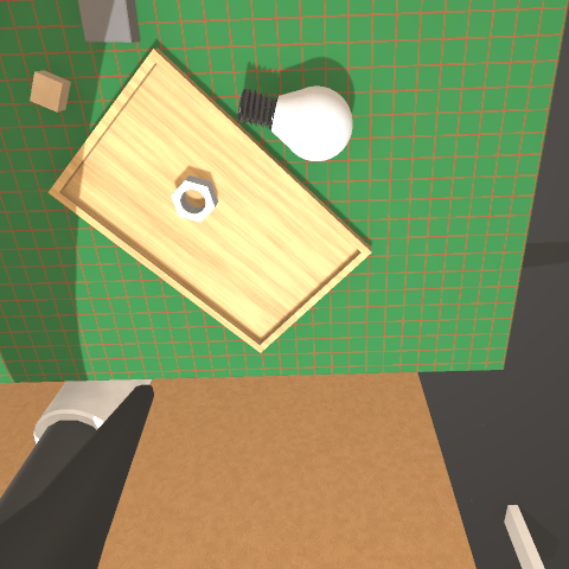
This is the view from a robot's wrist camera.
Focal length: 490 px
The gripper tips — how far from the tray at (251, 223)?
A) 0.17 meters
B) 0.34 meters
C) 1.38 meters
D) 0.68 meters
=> B)
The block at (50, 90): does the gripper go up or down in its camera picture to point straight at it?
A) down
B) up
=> B)
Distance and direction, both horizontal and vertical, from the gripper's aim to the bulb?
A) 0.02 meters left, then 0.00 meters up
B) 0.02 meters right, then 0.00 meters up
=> A)
